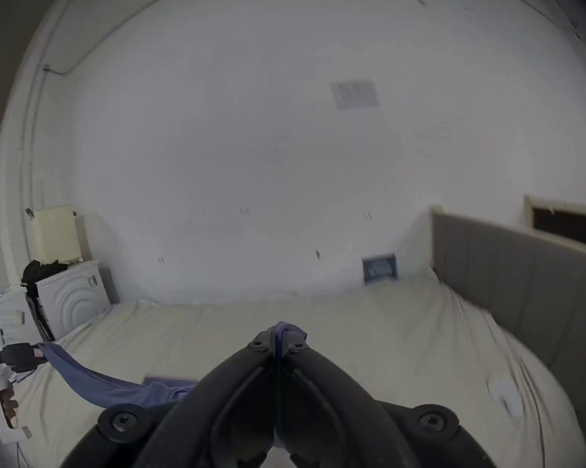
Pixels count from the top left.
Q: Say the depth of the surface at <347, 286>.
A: It's roughly 108.4 cm from the lens.
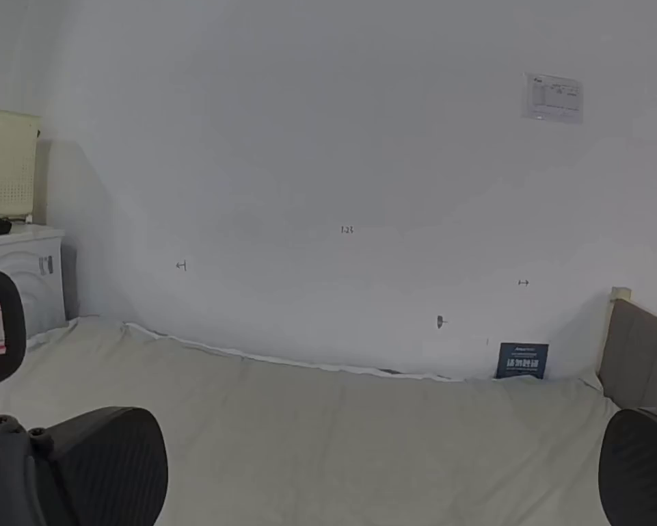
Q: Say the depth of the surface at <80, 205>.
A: It's roughly 158.6 cm from the lens.
